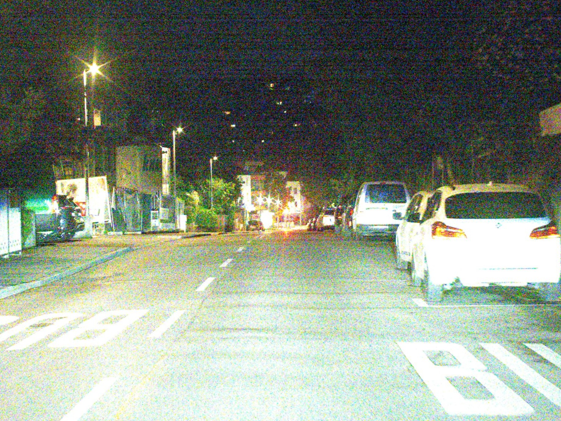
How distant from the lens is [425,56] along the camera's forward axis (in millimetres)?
46416

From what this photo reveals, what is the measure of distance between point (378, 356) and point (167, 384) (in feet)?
7.71

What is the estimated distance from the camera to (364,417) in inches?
332

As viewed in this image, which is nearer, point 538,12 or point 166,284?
point 166,284

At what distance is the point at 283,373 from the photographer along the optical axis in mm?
10238

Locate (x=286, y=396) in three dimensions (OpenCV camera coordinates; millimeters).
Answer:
(40, 1297, 9083)

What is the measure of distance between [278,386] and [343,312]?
568 centimetres

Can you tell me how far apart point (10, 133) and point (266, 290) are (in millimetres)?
12857

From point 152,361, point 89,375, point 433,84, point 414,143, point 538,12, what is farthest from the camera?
point 414,143

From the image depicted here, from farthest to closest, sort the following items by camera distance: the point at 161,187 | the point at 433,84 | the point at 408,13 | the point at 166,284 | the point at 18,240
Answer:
the point at 161,187, the point at 433,84, the point at 408,13, the point at 18,240, the point at 166,284

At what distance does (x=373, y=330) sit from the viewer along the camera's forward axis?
13.5 m

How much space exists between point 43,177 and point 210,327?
2241 cm

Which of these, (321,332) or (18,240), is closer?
(321,332)

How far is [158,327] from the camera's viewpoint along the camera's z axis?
46.5 ft

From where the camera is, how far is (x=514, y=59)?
34.5 metres

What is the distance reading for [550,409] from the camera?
29.0 feet

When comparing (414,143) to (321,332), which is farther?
(414,143)

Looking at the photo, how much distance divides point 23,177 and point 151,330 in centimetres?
2012

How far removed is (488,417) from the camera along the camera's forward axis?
8.41 m

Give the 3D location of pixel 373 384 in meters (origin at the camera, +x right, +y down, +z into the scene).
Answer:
(0.71, 1.31, 9.89)

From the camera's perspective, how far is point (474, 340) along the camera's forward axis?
41.3 ft

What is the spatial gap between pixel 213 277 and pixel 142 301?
4349 mm

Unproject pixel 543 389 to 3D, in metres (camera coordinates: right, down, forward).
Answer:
(1.92, 1.30, 9.52)
